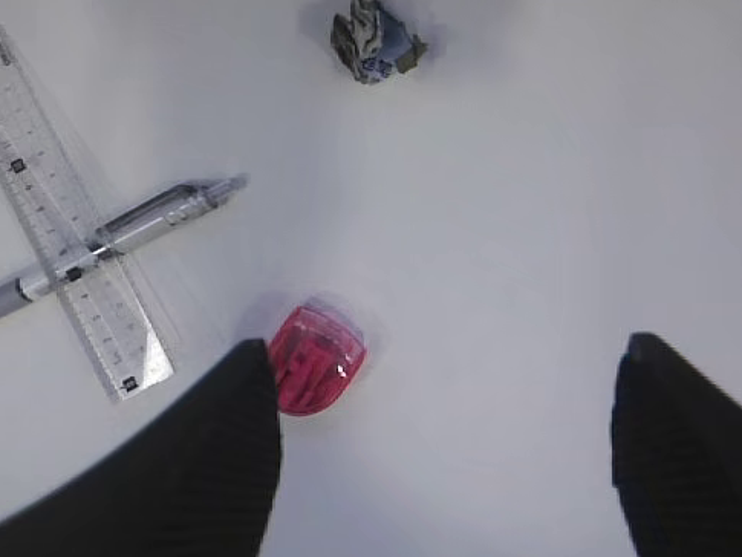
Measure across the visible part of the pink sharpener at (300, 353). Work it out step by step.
Physical span ≈ 3.7 cm
Edges: (275, 333), (346, 389)
Apparent span = √((346 − 275)² + (389 − 333)²) = 90 px
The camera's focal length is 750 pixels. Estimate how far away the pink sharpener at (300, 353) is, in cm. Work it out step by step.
Depth = focal length × physical span / apparent span = 750 × 3.7 / 90 = 30.8 cm
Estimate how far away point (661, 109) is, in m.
0.326
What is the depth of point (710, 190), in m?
0.329
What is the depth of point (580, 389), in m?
0.332
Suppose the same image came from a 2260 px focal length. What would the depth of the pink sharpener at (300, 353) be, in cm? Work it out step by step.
Depth = focal length × physical span / apparent span = 2260 × 3.7 / 90 = 92.9 cm
